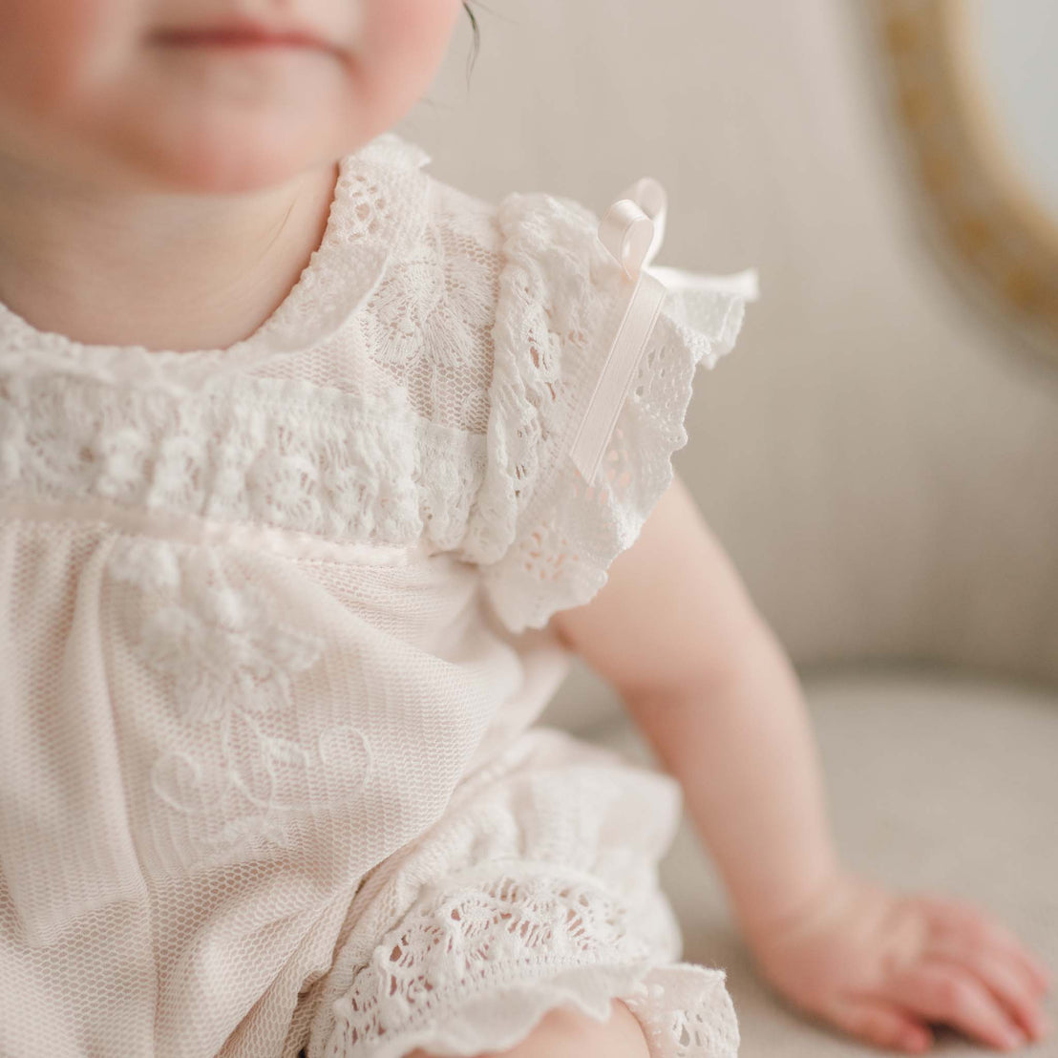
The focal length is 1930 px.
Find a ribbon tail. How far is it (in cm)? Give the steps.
Location: (617, 375)
Edge pixels: (581, 476), (653, 276)
Size in the image = √((653 − 581)² + (476 − 276)²) = 213 px
True size ≈ 4.9 cm
Depth = focal length × true size / size in the image = 1930 × 4.9 / 213 = 44.4 cm
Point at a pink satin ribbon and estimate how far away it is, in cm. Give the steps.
Location: (638, 319)
Edge pixels: (589, 483), (650, 177)
Size in the image = √((650 − 589)² + (483 − 177)²) = 312 px
True size ≈ 7.2 cm
Depth = focal length × true size / size in the image = 1930 × 7.2 / 312 = 44.5 cm
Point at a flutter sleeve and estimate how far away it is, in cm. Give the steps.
Location: (584, 393)
Edge pixels: (530, 625), (638, 181)
Size in the image = √((638 − 530)² + (625 − 181)²) = 457 px
True size ≈ 10.6 cm
Depth = focal length × true size / size in the image = 1930 × 10.6 / 457 = 44.8 cm
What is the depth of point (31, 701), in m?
0.425
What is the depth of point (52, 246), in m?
0.424
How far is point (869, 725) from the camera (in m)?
0.619
